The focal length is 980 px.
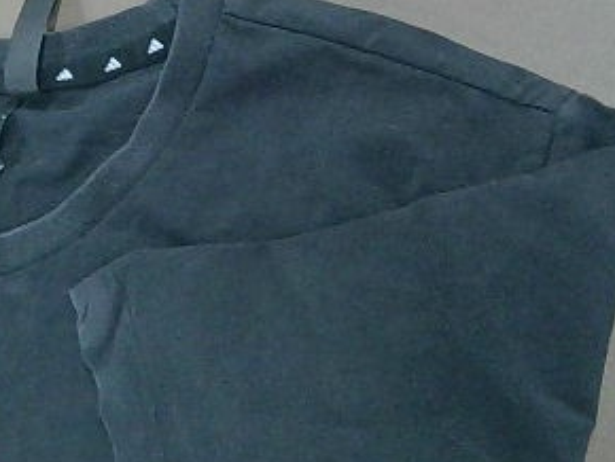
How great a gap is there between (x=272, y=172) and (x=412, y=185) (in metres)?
0.050

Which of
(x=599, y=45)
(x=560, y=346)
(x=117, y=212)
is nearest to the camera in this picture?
(x=560, y=346)

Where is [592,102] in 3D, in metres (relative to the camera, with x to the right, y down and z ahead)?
(0.090, -0.041, 0.320)

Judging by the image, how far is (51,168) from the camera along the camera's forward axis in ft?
1.211

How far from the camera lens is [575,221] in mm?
314

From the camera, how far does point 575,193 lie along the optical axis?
31.5cm

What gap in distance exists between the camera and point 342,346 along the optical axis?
32.4 centimetres

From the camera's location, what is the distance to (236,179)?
13.77 inches

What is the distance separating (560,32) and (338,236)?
102 mm

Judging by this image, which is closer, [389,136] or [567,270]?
[567,270]

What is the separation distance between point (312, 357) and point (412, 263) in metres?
0.045

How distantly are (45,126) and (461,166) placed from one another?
0.524 ft

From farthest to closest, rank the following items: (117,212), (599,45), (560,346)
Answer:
(117,212) → (599,45) → (560,346)

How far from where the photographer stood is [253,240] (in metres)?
0.342

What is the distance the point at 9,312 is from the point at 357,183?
5.45 inches

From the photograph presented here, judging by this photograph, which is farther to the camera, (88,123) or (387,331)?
(88,123)

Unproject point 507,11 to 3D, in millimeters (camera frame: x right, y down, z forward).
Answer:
(69, -76, 342)

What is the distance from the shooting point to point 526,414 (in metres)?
0.306

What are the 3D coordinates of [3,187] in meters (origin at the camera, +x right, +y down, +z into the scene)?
(-0.118, -0.017, 0.372)

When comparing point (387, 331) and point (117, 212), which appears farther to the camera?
point (117, 212)

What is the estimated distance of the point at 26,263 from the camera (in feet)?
1.190

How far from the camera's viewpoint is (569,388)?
30.7 centimetres

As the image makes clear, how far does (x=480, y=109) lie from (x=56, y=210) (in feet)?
0.519
